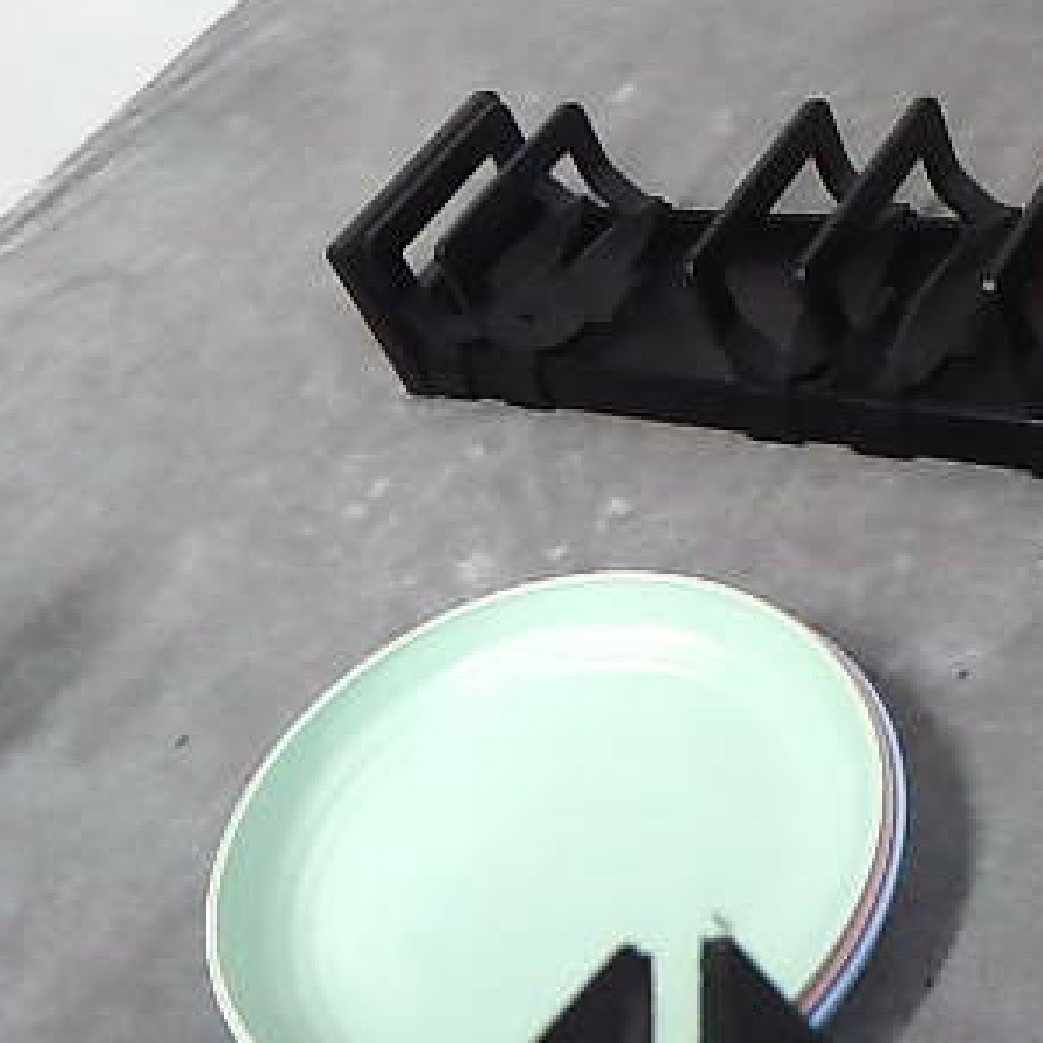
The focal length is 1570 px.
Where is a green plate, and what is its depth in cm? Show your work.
Pixel: (540, 831)
Edge pixels: (207, 889), (905, 841)
Apparent size = √((905 − 207)² + (889 − 841)²) = 700 px
Actual size ≈ 21.0 cm
Depth = focal length × actual size / apparent size = 1570 × 21.0 / 700 = 47.1 cm
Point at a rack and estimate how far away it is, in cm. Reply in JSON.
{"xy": [904, 295], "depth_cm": 59.0}
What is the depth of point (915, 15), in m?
0.778
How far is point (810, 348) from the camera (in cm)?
56.2
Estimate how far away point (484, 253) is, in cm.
68.0
